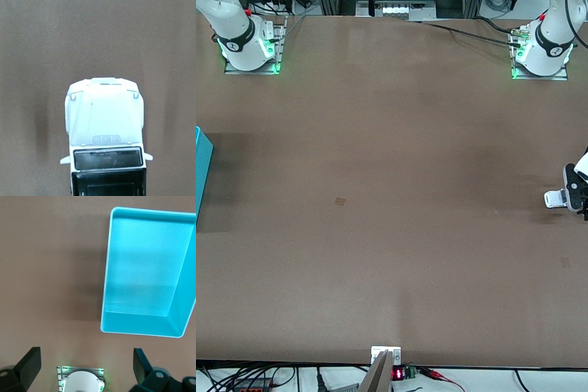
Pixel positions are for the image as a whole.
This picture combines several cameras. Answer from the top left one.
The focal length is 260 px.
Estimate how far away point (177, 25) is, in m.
0.186
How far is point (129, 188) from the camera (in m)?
0.148
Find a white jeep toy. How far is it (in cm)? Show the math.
Position in the image: (105, 166)
Endpoints: (71, 175), (145, 175)
Apparent span = 145 - 71 = 74 px
True span ≈ 4.2 cm
Depth = focal length * true span / apparent span = 260 * 4.2 / 74 = 14.8 cm
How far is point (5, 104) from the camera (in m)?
0.183
